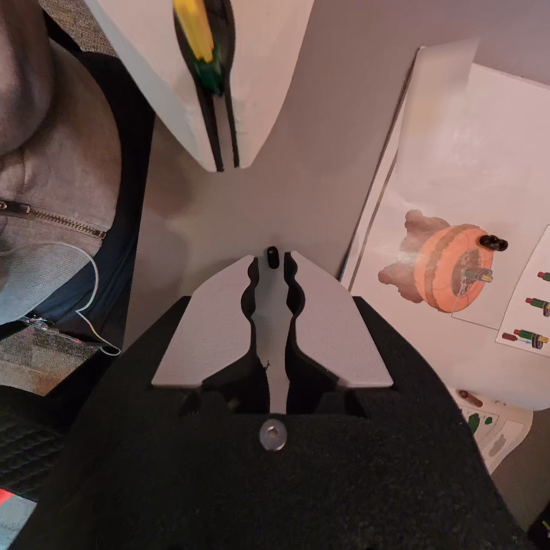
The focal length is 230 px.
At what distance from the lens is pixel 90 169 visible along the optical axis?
19.4cm

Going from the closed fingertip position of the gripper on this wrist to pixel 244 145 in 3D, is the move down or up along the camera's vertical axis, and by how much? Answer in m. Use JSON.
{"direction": "up", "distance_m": 0.032}

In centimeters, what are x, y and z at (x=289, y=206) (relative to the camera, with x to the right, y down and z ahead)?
(0.9, -4.5, 15.2)

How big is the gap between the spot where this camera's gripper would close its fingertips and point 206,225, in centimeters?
5.3

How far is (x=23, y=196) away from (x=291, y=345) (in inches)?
8.35

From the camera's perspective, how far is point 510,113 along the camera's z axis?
0.441 ft

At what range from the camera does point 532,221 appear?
0.483ft

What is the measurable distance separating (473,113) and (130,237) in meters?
0.304

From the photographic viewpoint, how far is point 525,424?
0.584ft

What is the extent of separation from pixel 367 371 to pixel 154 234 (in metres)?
0.155

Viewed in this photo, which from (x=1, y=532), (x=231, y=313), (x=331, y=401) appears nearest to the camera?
(x=331, y=401)

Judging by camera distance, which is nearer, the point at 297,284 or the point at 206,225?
the point at 297,284

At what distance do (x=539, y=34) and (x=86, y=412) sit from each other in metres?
0.260

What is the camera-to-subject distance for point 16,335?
0.969 meters

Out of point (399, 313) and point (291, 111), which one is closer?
point (291, 111)

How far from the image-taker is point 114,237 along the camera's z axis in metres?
0.238

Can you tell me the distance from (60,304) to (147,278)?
170 mm

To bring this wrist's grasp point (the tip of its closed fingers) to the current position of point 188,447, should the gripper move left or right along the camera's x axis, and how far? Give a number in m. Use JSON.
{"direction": "left", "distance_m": 0.016}

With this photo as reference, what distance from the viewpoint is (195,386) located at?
0.062m

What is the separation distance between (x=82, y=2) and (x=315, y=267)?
1220 millimetres

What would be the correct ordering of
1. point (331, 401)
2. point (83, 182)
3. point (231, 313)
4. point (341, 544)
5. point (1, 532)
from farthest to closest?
point (1, 532) > point (83, 182) > point (231, 313) > point (331, 401) > point (341, 544)

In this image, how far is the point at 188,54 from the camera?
62mm

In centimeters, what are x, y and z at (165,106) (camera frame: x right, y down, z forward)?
(-3.3, -5.0, 6.8)

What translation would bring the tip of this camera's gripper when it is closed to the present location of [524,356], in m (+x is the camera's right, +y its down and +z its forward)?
(0.181, 0.069, 0.023)

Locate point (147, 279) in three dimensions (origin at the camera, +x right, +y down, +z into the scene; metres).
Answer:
(-0.093, 0.003, 0.168)

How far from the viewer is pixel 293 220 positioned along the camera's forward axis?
6.07 inches
